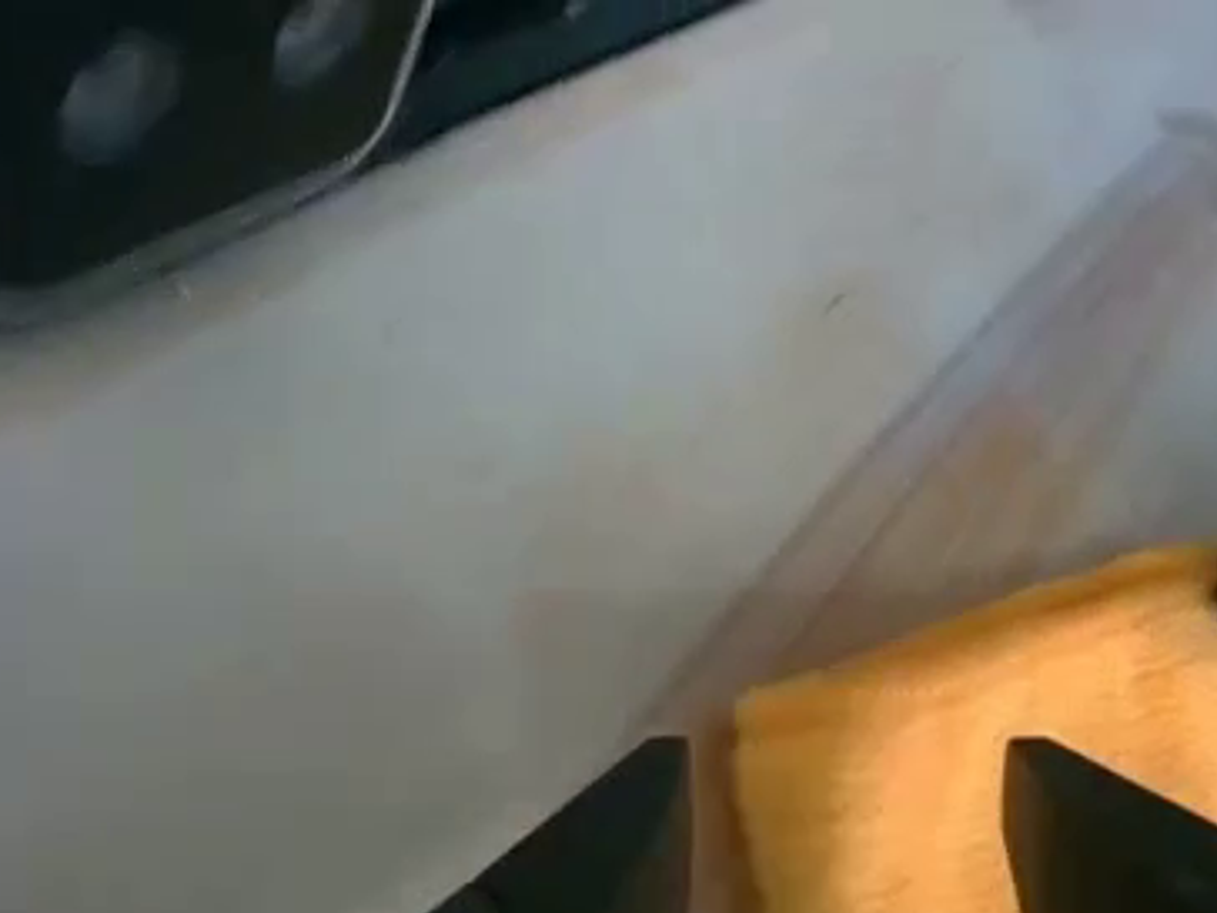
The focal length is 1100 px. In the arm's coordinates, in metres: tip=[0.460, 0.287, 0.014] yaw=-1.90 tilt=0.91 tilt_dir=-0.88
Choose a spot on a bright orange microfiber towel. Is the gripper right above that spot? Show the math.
Bright orange microfiber towel: pixel (1104, 667)
Where the gripper would land: (774, 813)
Gap right in the picture ~ 0.061 m
Gap up in the picture ~ 0.029 m
Picture right, in the arm's axes = (cos(yaw), sin(yaw)) = (cos(-1.90), sin(-1.90)) = (-0.323, -0.946)
Picture up, in the arm's axes = (-sin(yaw), cos(yaw)) = (0.946, -0.323)
Move = gap right * picture right + gap up * picture up = 0.061 * (-0.323, -0.946) + 0.029 * (0.946, -0.323) = (0.008, -0.067) m
Goal = tip + move = (0.460, 0.287) + (0.008, -0.067) = (0.468, 0.220) m
Length of the move = sqrt(0.008**2 + (-0.067)**2) = 0.067 m
Lined up (within 0.02 m)? 0.067 >= 0.02, so no
